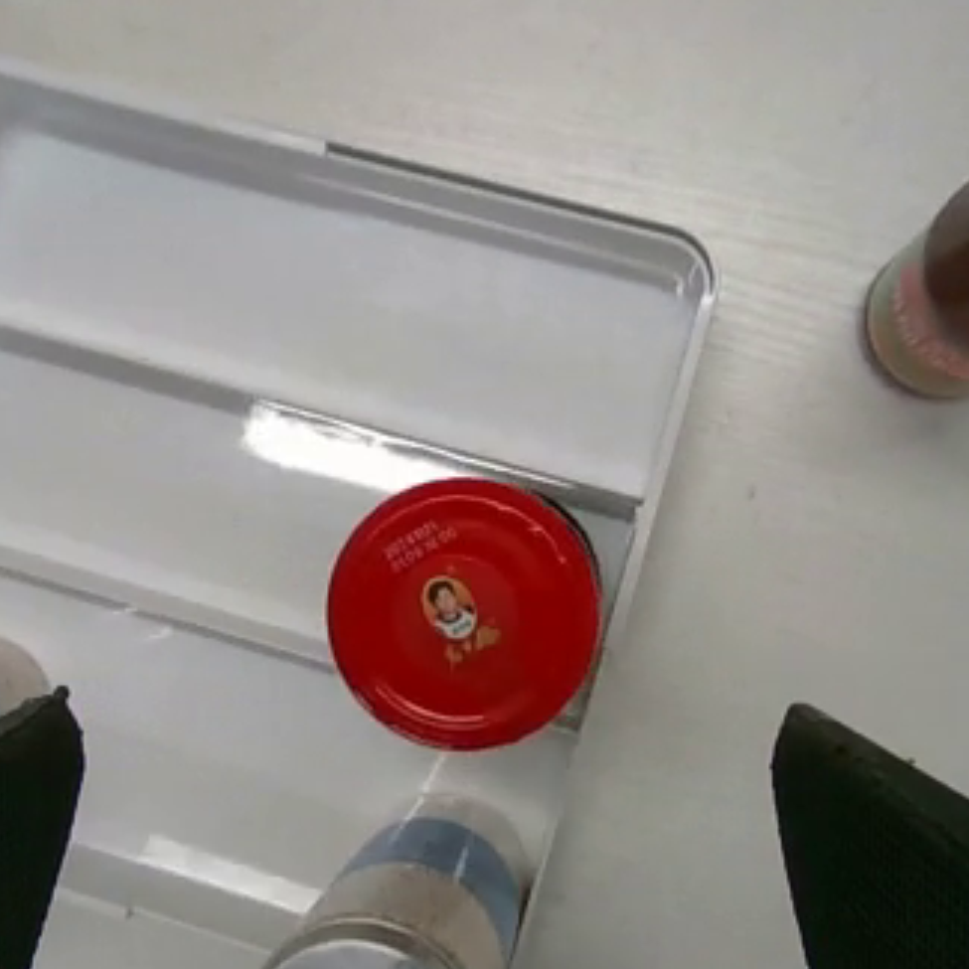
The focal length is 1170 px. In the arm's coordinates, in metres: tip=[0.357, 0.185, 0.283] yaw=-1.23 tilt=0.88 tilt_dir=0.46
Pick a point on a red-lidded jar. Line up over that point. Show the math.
Red-lidded jar: pixel (466, 591)
Going straight down, the gripper lands at: (521, 655)
Error right in the picture ≈ -0.013 m
Error up in the picture ≈ 0.015 m
Picture right, in the arm's axes = (cos(yaw), sin(yaw)) = (cos(-1.23), sin(-1.23)) = (0.334, -0.942)
Picture up, in the arm's axes = (-sin(yaw), cos(yaw)) = (0.942, 0.334)
Move = error right × picture right + error up × picture up = -0.013 × (0.334, -0.942) + 0.015 × (0.942, 0.334) = (0.010, 0.017) m
New position = tip + move = (0.357, 0.185) + (0.010, 0.017) = (0.367, 0.202) m
Length of the move = √(0.010² + 0.017²) = 0.01972 m
Lined up before the move (within 0.02 m)? 0.01972 < 0.02, so yes
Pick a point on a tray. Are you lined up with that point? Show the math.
Tray: pixel (183, 341)
Going straight down, the gripper lands at: (521, 655)
Error right in the picture ≈ -0.135 m
Error up in the picture ≈ 0.102 m
Picture right, in the arm's axes = (cos(yaw), sin(yaw)) = (cos(-1.23), sin(-1.23)) = (0.334, -0.942)
Picture up, in the arm's axes = (-sin(yaw), cos(yaw)) = (0.942, 0.334)
Move = error right × picture right + error up × picture up = -0.135 × (0.334, -0.942) + 0.102 × (0.942, 0.334) = (0.051, 0.161) m
New position = tip + move = (0.357, 0.185) + (0.051, 0.161) = (0.408, 0.346) m
Length of the move = √(0.051² + 0.161²) = 0.169 m
Lined up (within 0.02 m)? 0.169 ≥ 0.02, so no
